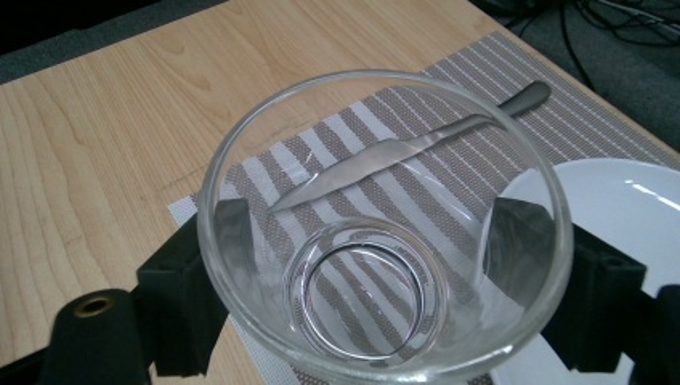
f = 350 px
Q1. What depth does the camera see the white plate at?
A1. 8.3 in

